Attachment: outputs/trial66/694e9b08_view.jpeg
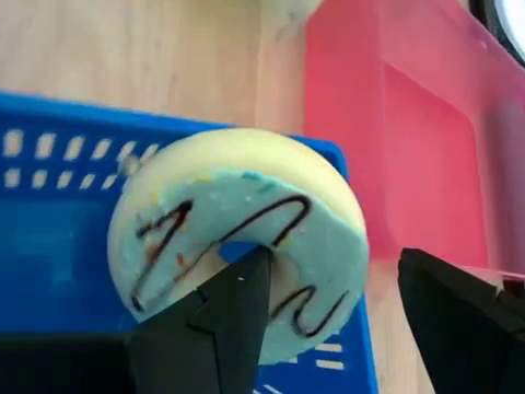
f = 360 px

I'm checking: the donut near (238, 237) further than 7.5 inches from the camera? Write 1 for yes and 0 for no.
0
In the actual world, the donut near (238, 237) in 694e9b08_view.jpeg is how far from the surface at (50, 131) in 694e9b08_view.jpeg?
2.4 inches
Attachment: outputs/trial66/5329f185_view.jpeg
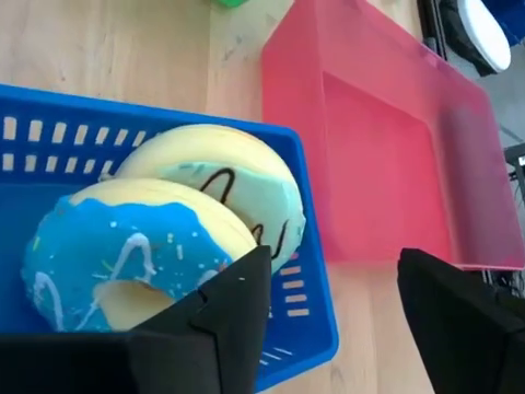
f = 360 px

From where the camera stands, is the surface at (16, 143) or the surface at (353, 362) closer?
The surface at (16, 143)
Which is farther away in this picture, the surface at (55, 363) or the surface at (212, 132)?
The surface at (212, 132)
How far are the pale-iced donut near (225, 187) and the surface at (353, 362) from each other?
6.9 inches
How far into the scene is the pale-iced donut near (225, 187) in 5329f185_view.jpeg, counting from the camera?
5.4 inches
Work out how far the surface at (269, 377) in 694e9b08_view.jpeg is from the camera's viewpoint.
6.3 inches
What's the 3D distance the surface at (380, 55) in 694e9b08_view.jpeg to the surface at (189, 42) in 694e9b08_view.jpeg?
3.9 inches
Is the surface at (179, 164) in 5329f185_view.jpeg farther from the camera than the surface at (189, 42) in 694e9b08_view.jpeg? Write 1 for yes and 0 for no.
0
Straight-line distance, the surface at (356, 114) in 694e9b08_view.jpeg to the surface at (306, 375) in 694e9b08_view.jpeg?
5.1 inches
